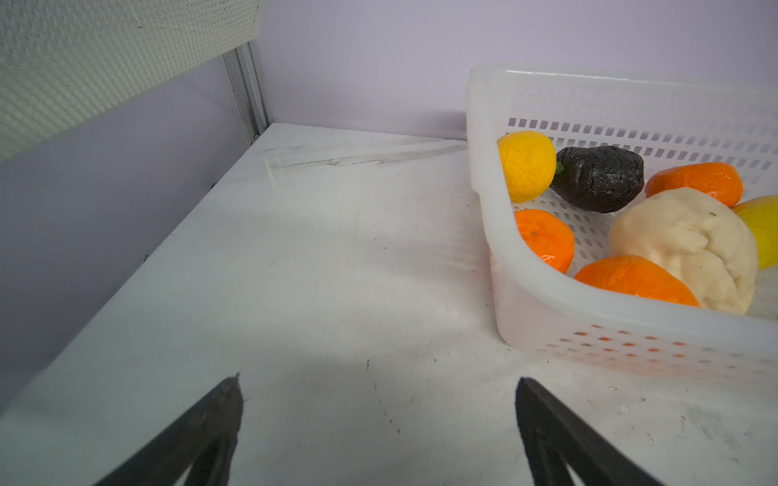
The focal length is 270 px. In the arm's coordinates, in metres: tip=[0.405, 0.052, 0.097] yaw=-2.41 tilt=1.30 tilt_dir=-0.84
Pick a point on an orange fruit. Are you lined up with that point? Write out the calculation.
Orange fruit: at (549, 238)
Spot straight below the gripper: (379, 457)
Offset right in the picture ≈ 0.119 m
Offset up in the picture ≈ 0.104 m
Picture right, in the arm's axes = (cos(yaw), sin(yaw)) = (cos(-2.41), sin(-2.41)) = (-0.744, -0.668)
Picture up, in the arm's axes = (-sin(yaw), cos(yaw)) = (0.668, -0.744)
Move = offset right * picture right + offset up * picture up = 0.119 * (-0.744, -0.668) + 0.104 * (0.668, -0.744) = (-0.019, -0.157) m
Goal = tip + move = (0.405, 0.052) + (-0.019, -0.157) = (0.386, -0.105) m
Length of the move = sqrt((-0.019)^2 + (-0.157)^2) = 0.158 m
Lined up (within 0.02 m)? 0.158 >= 0.02, so no
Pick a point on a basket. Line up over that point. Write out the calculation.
Basket: at (682, 124)
Spot straight below the gripper: (379, 457)
Offset right in the picture ≈ 0.268 m
Offset up in the picture ≈ 0.203 m
Picture right, in the arm's axes = (cos(yaw), sin(yaw)) = (cos(-2.41), sin(-2.41)) = (-0.744, -0.668)
Picture up, in the arm's axes = (-sin(yaw), cos(yaw)) = (0.668, -0.744)
Move = offset right * picture right + offset up * picture up = 0.268 * (-0.744, -0.668) + 0.203 * (0.668, -0.744) = (-0.064, -0.330) m
Goal = tip + move = (0.405, 0.052) + (-0.064, -0.330) = (0.341, -0.278) m
Length of the move = sqrt((-0.064)^2 + (-0.330)^2) = 0.336 m
Lined up before moving (within 0.02 m)? 0.336 >= 0.02, so no
